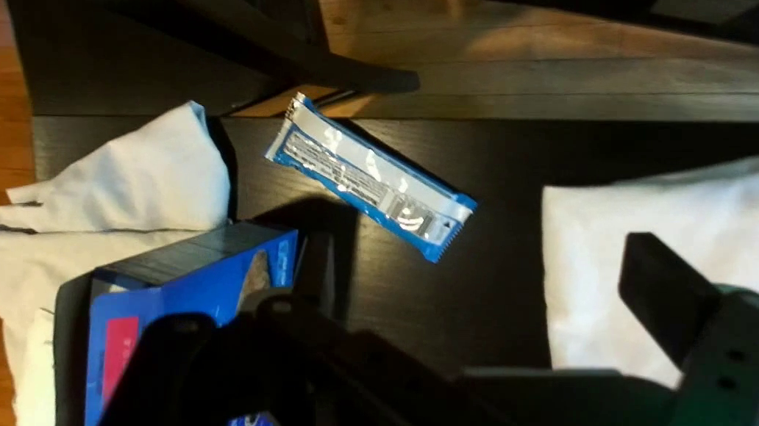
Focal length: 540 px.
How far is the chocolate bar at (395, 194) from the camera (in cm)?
37.5
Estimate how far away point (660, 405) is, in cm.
8.6
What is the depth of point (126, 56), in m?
0.77
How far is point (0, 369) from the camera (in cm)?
156.2
